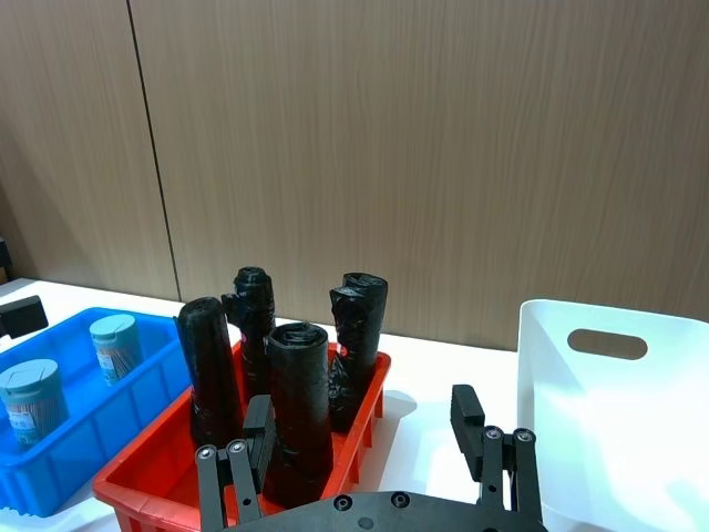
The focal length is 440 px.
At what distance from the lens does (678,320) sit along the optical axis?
1.481 feet

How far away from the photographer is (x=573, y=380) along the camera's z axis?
507 millimetres

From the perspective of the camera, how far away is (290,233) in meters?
0.66

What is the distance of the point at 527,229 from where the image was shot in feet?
1.80

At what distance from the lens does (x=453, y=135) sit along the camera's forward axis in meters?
0.54

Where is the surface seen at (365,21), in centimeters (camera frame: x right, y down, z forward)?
(1.5, -29.4, 52.0)

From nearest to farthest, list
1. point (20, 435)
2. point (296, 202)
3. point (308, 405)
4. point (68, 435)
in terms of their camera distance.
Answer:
point (308, 405), point (68, 435), point (20, 435), point (296, 202)

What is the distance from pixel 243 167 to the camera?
25.21 inches

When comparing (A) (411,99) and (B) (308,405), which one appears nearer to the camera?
(B) (308,405)

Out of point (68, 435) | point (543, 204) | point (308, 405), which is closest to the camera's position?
point (308, 405)

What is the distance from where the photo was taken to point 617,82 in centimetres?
46.4

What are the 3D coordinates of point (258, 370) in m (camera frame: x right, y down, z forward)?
(-0.103, 0.114, 0.478)

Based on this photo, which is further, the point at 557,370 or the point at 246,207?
the point at 246,207

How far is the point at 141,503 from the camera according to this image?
30.4cm

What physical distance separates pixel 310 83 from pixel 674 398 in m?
0.56

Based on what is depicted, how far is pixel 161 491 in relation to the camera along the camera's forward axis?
0.38 meters

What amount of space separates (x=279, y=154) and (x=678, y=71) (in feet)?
1.55

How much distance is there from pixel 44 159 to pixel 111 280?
236 mm

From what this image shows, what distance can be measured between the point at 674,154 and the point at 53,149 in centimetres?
90.1

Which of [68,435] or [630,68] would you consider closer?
[68,435]

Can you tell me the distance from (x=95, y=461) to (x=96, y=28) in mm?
591

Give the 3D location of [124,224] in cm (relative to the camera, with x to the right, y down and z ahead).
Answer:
(-39.2, -7.2, 74.5)

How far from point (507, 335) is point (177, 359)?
0.43 metres
